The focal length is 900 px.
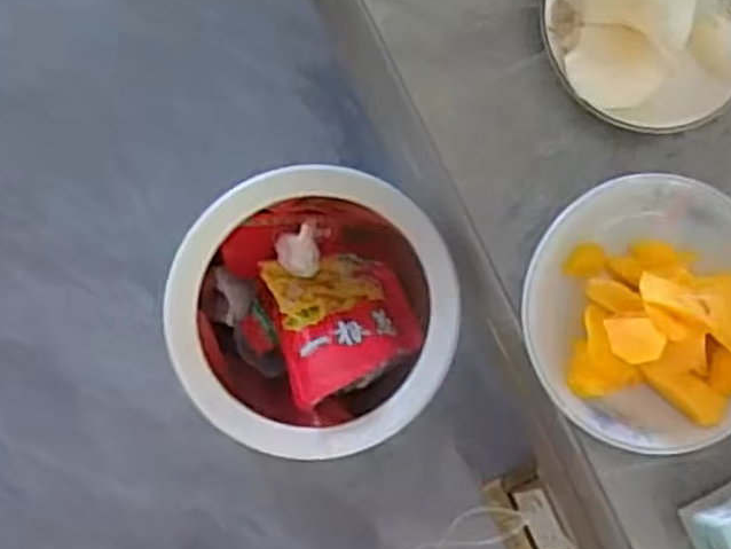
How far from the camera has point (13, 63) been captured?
105.9 cm

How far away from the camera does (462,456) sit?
1137 mm

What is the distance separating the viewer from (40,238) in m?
1.054

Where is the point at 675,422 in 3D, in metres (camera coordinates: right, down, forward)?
(0.202, 0.096, 0.570)

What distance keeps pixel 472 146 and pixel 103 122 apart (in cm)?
59.5

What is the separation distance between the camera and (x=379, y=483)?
1098mm

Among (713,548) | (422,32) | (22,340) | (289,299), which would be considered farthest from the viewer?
(22,340)

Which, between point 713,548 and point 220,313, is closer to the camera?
point 713,548

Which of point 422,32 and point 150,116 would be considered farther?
point 150,116

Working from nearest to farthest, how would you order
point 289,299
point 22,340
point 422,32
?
point 422,32
point 289,299
point 22,340

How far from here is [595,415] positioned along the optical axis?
572mm

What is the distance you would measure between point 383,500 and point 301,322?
42.7 centimetres

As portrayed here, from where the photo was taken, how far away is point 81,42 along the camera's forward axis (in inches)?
41.75

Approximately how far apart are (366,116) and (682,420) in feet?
1.883

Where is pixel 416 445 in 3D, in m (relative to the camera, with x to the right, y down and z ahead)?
(0.065, 0.209, 1.119)

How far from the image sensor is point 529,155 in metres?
0.605

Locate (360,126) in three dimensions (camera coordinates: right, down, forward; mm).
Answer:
(-4, -169, 1033)

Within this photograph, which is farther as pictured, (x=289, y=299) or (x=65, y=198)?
(x=65, y=198)

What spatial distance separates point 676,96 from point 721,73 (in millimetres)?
36

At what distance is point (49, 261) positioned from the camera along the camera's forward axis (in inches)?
41.48

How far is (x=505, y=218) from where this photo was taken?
0.605 metres

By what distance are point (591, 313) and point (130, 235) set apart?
63.9cm

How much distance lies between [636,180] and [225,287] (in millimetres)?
388
